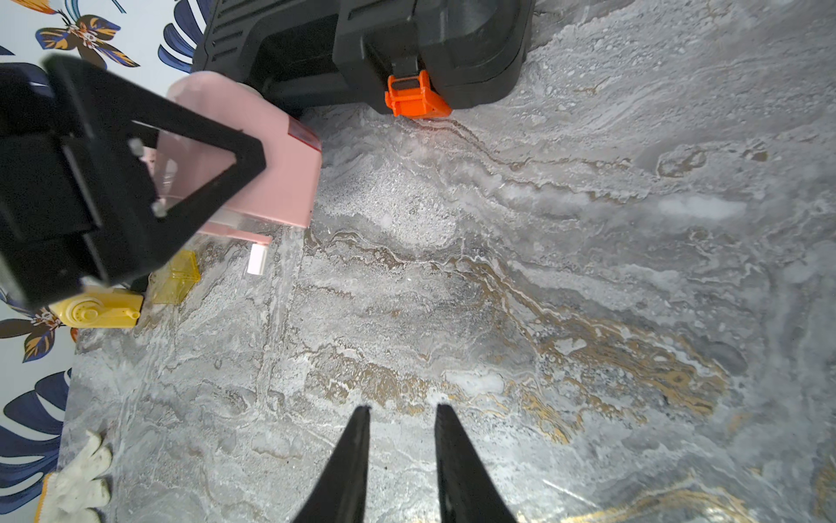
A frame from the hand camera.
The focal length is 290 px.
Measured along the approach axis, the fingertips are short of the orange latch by 180mm.
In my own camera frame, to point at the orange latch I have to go up.
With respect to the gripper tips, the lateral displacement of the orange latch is 4mm right.
